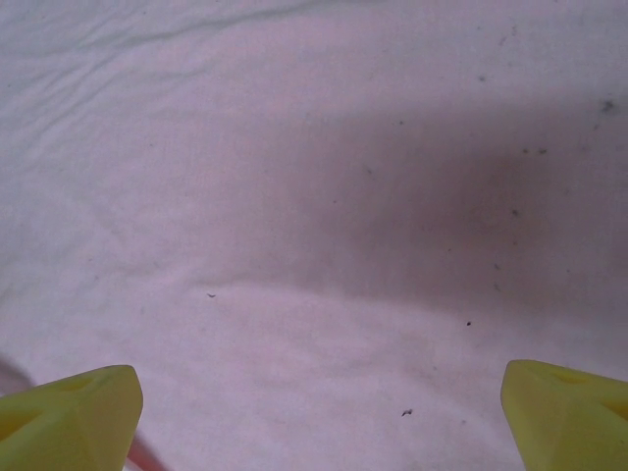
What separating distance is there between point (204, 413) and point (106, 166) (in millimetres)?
167

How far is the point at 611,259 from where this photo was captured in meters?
0.147

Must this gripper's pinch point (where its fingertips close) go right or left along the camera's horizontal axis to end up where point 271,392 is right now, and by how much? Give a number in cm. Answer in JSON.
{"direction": "left", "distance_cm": 2.3}

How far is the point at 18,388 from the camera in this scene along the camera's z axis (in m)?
0.244

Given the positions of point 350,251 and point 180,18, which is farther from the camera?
point 180,18

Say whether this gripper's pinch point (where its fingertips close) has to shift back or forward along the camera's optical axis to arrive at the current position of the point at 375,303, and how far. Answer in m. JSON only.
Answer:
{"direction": "forward", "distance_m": 0.083}

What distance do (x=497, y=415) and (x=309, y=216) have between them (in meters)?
0.119

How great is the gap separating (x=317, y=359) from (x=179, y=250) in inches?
3.96

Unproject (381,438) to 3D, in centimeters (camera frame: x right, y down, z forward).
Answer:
(2.8, 8.9, 16.6)

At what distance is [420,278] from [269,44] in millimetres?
156

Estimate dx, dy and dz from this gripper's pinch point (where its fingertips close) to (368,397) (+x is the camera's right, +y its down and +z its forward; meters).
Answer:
(0.022, 0.037, 0.078)

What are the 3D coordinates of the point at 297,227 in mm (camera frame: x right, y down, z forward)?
(-10, -4, 195)

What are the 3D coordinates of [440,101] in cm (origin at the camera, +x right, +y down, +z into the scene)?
(5.8, -6.3, 18.0)

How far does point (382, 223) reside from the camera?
18.1 centimetres

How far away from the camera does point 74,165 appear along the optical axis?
0.854 ft

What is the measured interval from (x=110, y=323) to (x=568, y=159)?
0.833 feet

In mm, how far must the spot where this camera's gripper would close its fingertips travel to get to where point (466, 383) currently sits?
93

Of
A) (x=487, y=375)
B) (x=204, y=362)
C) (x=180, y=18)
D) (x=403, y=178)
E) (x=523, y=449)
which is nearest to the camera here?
(x=523, y=449)

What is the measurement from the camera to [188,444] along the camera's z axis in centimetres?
19.8

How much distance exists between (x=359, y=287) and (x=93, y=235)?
0.177 meters

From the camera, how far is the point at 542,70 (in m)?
0.166

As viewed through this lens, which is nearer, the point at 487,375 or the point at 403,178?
the point at 487,375

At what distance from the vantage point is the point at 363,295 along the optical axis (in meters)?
0.179

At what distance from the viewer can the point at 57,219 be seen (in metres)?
0.258

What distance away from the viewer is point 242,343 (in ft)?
0.643

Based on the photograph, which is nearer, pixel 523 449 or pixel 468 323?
pixel 523 449

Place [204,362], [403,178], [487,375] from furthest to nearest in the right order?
[204,362]
[403,178]
[487,375]
